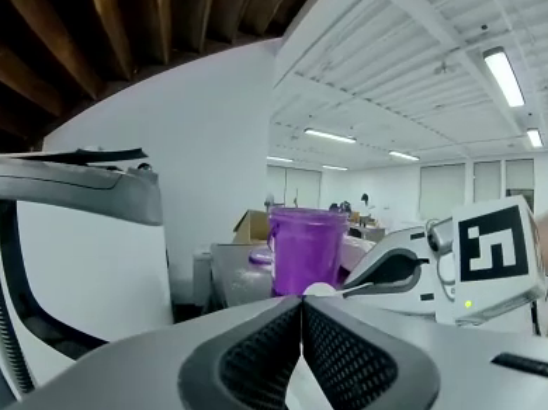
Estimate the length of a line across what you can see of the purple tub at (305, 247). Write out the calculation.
Actual size ≈ 12.9 cm
Edge pixels: (273, 250), (340, 250)
Size in pixels = 340 − 273 = 67 px
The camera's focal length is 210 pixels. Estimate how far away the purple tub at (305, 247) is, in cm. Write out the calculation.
Distance = focal length × actual size ÷ size in pixels = 210 × 12.9 ÷ 67 = 40.4 cm
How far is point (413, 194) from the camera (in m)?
5.135
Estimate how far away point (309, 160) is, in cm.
501.2
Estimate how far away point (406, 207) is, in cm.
518.8
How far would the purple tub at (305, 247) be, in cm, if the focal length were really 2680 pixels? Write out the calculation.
Distance = focal length × actual size ÷ size in pixels = 2680 × 12.9 ÷ 67 = 516.0 cm
